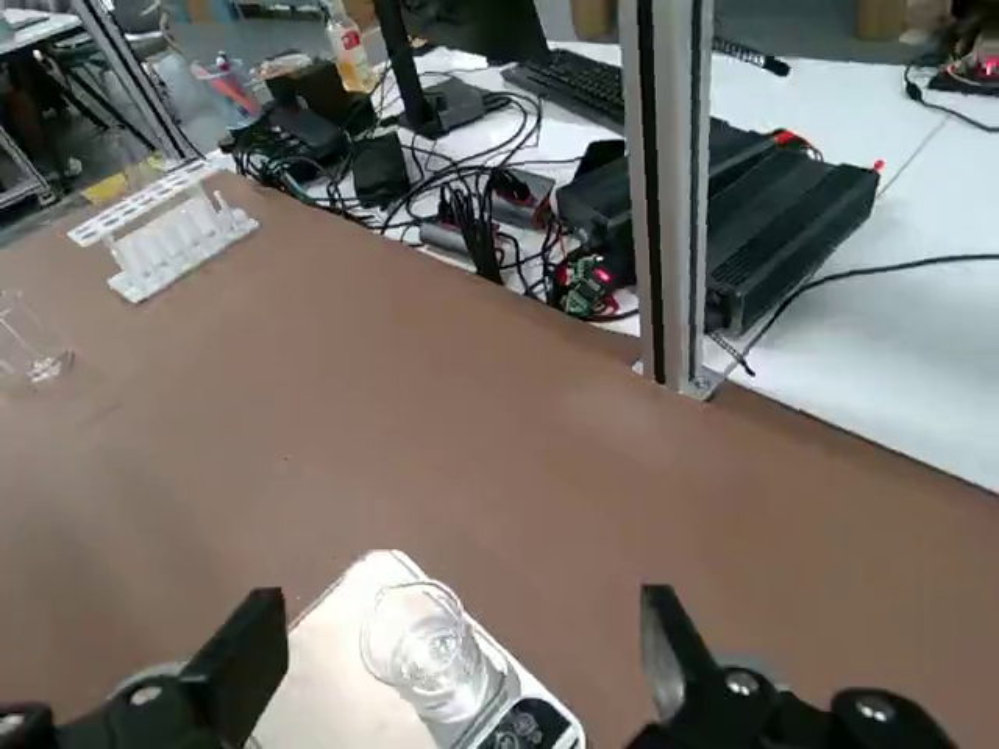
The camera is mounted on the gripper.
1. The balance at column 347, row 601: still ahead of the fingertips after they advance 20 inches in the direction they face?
no
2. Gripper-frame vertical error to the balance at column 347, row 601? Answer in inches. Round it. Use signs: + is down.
5
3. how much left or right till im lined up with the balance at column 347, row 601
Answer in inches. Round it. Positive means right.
-4
